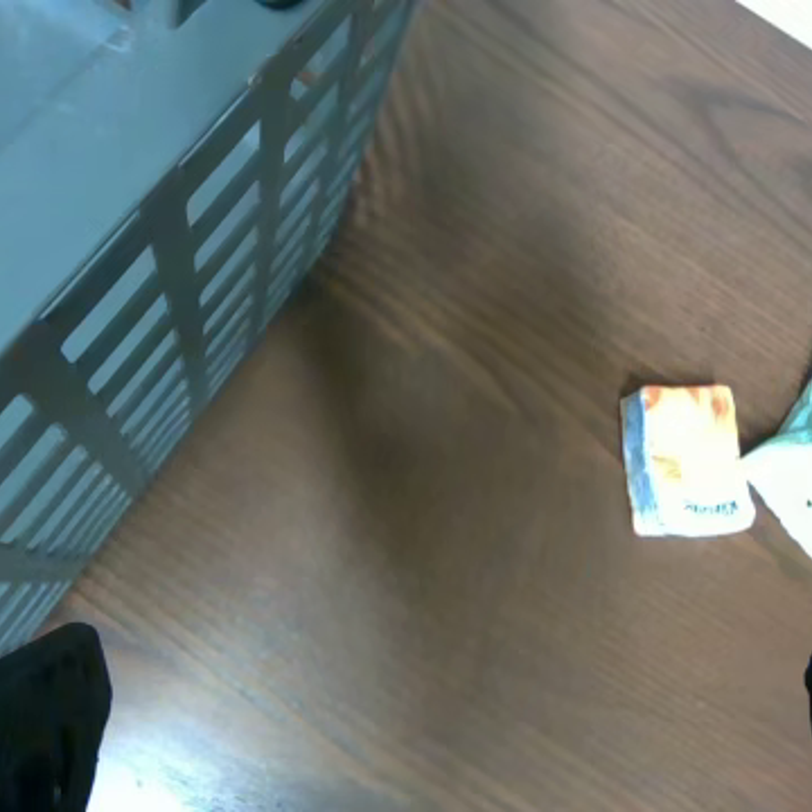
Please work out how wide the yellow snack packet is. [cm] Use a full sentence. To grasp the yellow snack packet, the gripper must open about 5.8 cm.
